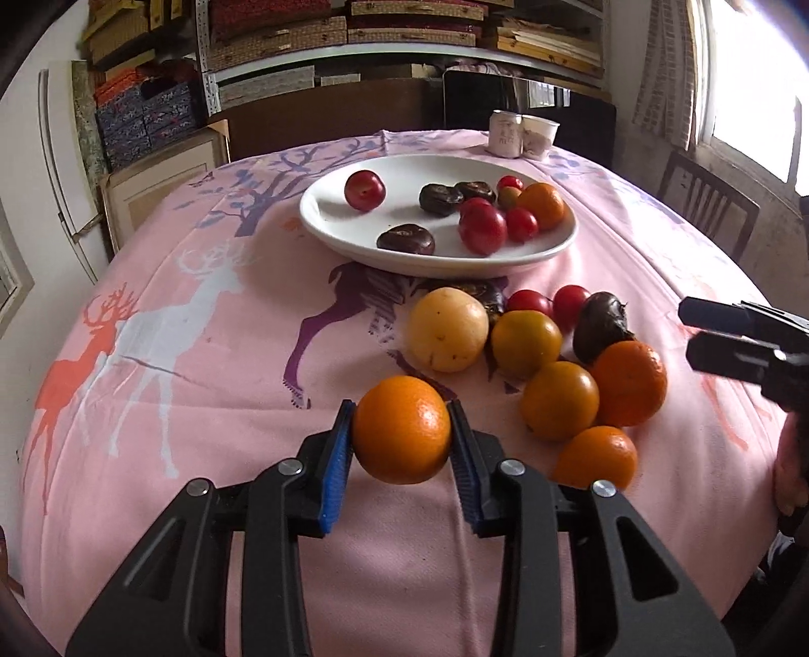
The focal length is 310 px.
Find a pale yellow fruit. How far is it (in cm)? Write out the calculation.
Pixel: (448, 327)
Edges: (431, 367), (464, 292)
Size in pixels = sqrt((464 - 431)^2 + (367 - 292)^2) = 82 px
Real size ≈ 4.1 cm
Depth = focal length * real size / size in pixels = 310 * 4.1 / 82 = 15.5 cm
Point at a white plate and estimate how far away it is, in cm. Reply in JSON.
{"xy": [327, 213], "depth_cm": 27.7}
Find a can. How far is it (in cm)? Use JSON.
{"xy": [504, 124], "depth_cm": 44.6}
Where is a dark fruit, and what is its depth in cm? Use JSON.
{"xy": [363, 190], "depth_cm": 27.0}
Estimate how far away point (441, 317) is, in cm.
14.7
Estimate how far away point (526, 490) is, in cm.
6.6
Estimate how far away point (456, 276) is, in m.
0.20
